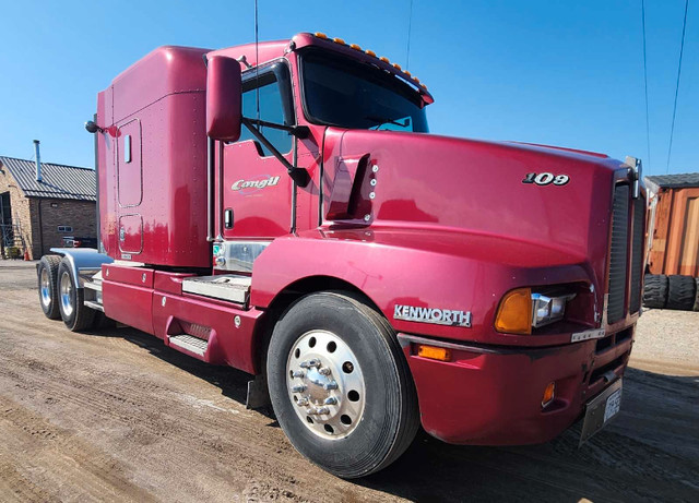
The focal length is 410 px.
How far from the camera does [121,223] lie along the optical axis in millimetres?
4953

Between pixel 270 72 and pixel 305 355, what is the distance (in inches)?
86.1

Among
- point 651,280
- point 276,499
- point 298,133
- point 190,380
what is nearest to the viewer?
point 276,499

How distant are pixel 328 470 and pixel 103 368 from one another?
324cm

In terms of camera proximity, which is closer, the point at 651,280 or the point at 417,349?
the point at 417,349

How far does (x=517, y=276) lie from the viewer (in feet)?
6.18

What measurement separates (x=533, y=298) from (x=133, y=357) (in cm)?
467

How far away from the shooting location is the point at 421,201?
2.48 metres

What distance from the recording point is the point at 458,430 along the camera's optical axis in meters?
2.04

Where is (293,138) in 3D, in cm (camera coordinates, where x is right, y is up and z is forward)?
(-42, 84, 306)

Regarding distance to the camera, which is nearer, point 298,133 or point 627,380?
point 298,133

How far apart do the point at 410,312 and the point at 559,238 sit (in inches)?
36.0

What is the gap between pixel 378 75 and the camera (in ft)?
11.5

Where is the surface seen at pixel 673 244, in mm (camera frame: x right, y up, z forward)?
(7673, 155, 9773)

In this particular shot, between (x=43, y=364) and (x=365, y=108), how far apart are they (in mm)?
4409

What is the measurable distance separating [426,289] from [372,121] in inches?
70.7

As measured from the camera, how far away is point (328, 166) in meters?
2.87

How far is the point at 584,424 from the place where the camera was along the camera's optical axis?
214 centimetres

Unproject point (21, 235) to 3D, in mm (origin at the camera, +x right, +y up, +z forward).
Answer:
(-19930, 995, 25047)

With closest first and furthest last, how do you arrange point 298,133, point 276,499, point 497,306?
point 497,306
point 276,499
point 298,133

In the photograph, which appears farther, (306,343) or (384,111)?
(384,111)

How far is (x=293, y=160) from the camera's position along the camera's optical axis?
10.0 feet

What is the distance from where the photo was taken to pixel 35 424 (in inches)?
120
